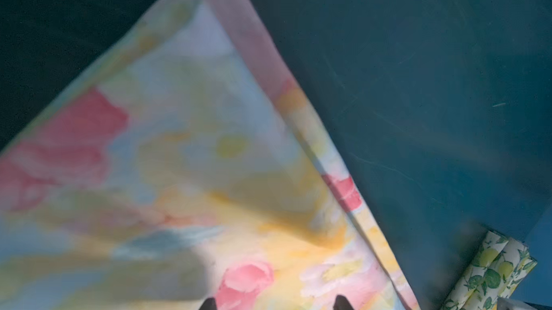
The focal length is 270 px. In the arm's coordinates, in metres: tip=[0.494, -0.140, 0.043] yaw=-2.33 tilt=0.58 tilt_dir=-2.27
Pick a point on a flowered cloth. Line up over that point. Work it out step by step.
Flowered cloth: at (501, 265)
Where the gripper would land: (237, 248)
Offset right in the image ~ 0.345 m
Offset up in the image ~ -0.185 m
Image right, in the arm's axes = (cos(yaw), sin(yaw)) = (cos(-2.33), sin(-2.33)) = (-0.688, -0.725)
Image up, in the arm's axes = (-sin(yaw), cos(yaw)) = (0.725, -0.688)
Move = offset right * image right + offset up * image up = 0.345 * (-0.688, -0.725) + (-0.185) * (0.725, -0.688) = (-0.371, -0.123) m
Target = tip + move = (0.494, -0.140) + (-0.371, -0.123) = (0.123, -0.263) m
Distance to move = sqrt((-0.371)**2 + (-0.123)**2) = 0.391 m
Lined up already (within 0.02 m)? 0.391 >= 0.02, so no
